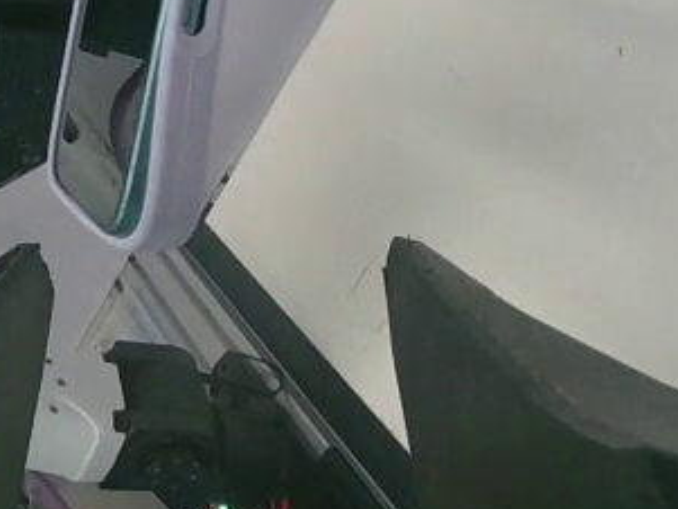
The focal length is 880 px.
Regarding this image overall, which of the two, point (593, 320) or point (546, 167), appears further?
point (546, 167)

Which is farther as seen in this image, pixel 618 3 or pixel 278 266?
pixel 278 266

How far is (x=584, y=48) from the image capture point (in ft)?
1.814

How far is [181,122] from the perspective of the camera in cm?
16.4

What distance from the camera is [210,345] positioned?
0.725 m

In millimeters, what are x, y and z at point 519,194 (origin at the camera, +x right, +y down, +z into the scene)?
(109, -38, 557)

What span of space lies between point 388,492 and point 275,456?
8.1cm

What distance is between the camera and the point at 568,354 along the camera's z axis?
0.326 feet

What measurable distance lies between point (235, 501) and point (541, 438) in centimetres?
53.8

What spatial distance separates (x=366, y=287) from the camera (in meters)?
0.626

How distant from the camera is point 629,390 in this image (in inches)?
3.53

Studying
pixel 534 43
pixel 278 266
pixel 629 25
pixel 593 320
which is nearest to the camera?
pixel 593 320

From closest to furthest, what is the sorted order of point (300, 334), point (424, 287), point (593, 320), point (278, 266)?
point (424, 287) < point (593, 320) < point (300, 334) < point (278, 266)

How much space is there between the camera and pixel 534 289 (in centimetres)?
52.9

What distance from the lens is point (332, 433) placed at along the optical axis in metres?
0.605

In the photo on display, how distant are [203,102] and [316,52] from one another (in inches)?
23.85

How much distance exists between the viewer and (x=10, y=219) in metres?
0.786

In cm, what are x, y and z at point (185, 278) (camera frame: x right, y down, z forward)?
(-13.8, 2.1, 78.4)

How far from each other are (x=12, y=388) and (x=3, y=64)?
22.6 cm

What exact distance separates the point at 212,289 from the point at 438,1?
0.983ft

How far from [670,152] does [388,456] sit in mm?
244

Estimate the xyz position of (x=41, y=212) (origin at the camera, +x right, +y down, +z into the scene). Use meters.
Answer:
(-0.279, -0.038, 0.799)

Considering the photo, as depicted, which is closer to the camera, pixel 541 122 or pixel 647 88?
pixel 647 88
